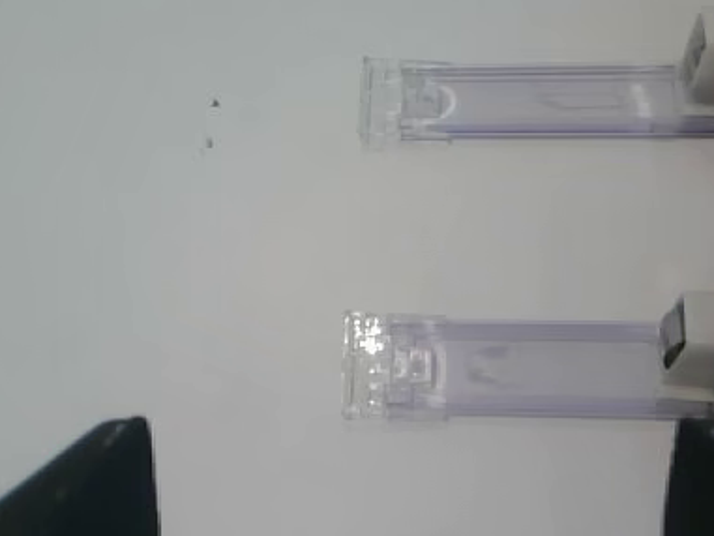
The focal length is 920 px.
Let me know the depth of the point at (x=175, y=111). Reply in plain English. The point at (x=175, y=111) sits 38.4 centimetres from the camera.
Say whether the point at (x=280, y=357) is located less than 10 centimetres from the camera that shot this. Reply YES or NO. NO.
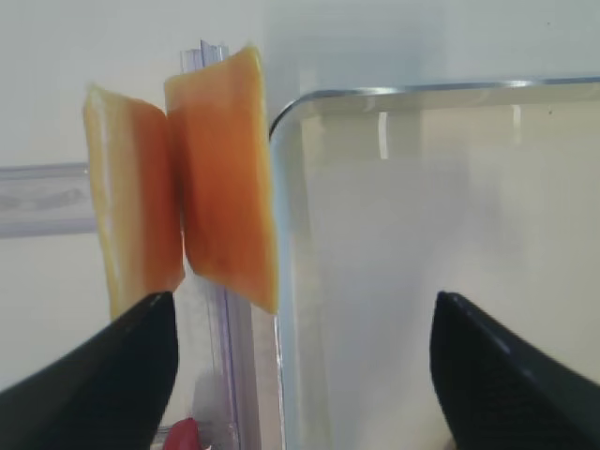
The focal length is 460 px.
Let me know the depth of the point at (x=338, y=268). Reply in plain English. The point at (x=338, y=268) sits 24.2 centimetres from the camera.
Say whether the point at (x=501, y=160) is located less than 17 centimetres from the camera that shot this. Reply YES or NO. NO.
